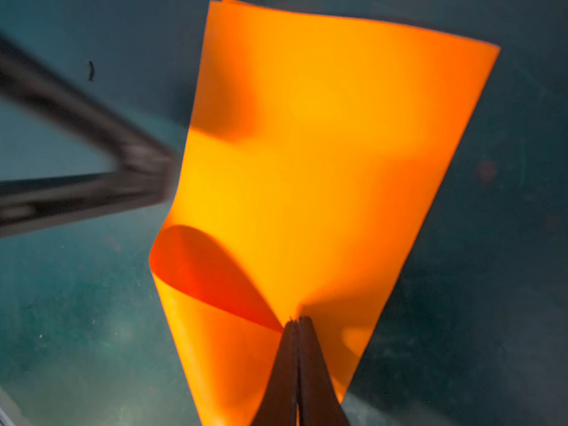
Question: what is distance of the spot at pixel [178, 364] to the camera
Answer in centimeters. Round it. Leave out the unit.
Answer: 14

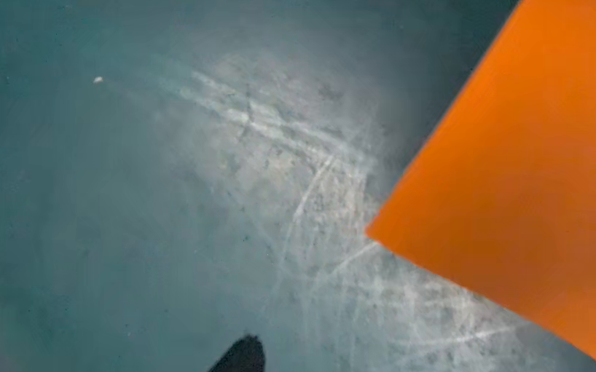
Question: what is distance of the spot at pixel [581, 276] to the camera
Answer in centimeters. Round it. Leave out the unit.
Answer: 11

